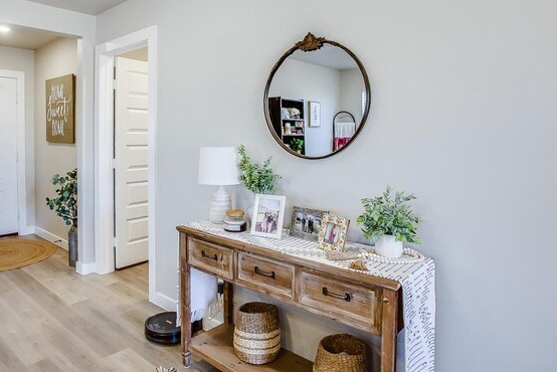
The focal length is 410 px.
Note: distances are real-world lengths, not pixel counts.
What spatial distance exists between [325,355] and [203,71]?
1917 millimetres

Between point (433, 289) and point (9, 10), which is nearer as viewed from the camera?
point (433, 289)

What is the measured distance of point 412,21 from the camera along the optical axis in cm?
177

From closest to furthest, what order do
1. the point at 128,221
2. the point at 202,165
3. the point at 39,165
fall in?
the point at 202,165 → the point at 128,221 → the point at 39,165

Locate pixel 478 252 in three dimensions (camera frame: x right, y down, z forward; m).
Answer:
(0.80, 0.27, 1.66)

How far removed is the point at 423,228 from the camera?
180cm

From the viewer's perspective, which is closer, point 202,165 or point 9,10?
point 202,165

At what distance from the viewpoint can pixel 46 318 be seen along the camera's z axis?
3.01 metres

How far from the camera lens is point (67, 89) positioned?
449cm

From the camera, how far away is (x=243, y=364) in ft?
7.06

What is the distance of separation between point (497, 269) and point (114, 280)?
10.9ft

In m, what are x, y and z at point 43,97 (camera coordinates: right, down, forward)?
(-3.01, -1.14, 5.14)

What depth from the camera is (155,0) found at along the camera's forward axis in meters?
3.09

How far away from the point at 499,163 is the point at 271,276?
1.07 metres

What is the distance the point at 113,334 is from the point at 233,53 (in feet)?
6.72

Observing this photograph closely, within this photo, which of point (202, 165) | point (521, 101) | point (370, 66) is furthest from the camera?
point (202, 165)

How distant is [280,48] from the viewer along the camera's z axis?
2.28m

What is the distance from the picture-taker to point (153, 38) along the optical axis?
122 inches

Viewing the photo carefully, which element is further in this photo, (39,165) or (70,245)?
(39,165)

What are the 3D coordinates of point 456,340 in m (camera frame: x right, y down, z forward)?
(0.75, 0.65, 1.74)

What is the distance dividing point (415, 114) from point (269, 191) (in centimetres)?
93

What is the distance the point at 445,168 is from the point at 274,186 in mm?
971

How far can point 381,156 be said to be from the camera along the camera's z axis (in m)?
1.90
